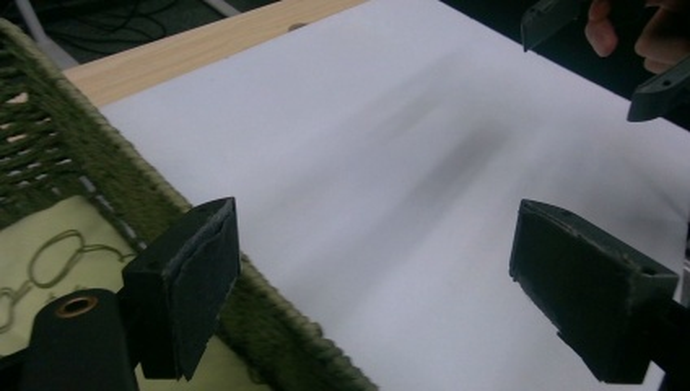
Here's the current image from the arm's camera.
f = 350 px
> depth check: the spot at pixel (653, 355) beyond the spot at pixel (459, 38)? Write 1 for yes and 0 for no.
0
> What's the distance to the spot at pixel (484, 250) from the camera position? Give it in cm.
30.7
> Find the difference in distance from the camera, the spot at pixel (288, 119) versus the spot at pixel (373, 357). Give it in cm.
12.1
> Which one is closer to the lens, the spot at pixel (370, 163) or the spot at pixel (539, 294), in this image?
spot at pixel (539, 294)
